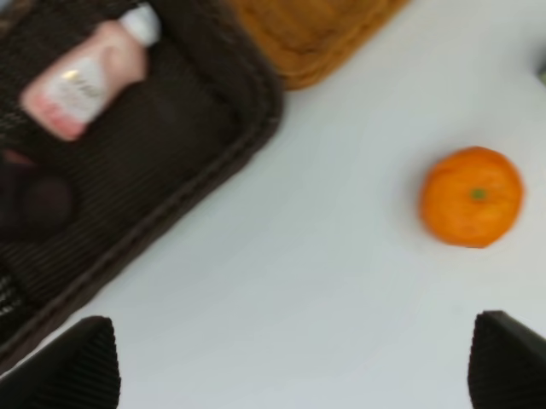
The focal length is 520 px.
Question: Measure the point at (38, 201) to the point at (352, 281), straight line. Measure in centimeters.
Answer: 24.4 centimeters

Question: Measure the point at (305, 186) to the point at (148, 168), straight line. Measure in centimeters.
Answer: 12.5 centimeters

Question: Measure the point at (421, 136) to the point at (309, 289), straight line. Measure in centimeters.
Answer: 14.1 centimeters

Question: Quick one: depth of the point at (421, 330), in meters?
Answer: 0.376 meters

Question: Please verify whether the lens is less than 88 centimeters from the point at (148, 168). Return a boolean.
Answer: true

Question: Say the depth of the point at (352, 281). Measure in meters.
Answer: 0.385 meters

